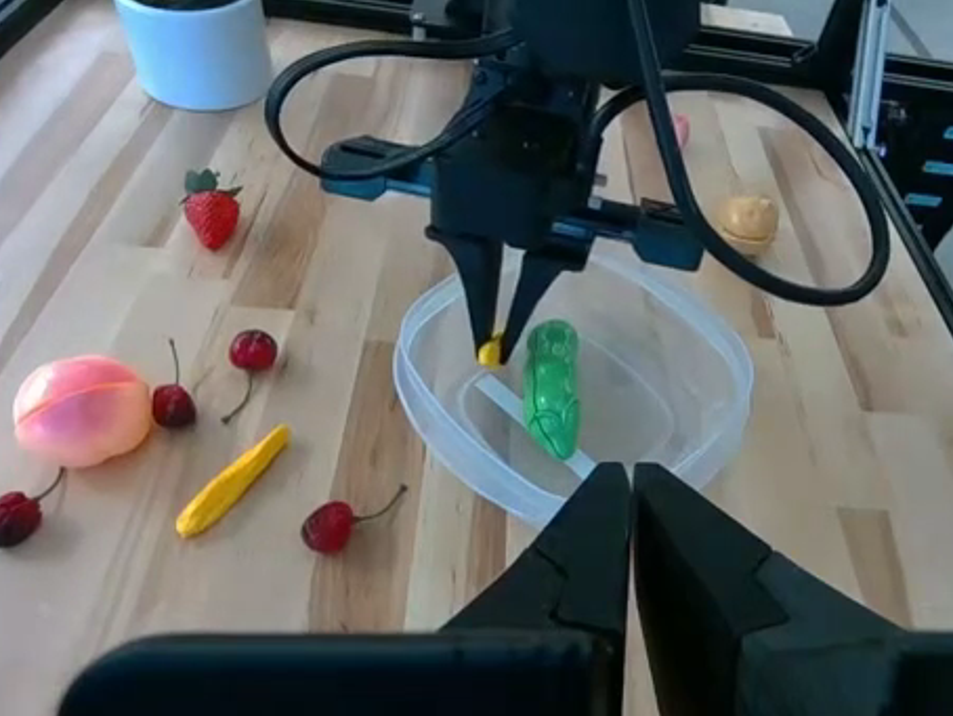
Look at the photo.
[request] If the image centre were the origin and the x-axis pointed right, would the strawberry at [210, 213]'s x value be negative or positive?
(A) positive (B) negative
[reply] (B) negative
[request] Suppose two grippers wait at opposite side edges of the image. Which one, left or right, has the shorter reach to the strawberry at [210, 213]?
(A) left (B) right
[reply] (A) left
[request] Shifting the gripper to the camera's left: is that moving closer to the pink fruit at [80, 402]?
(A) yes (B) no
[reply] (A) yes
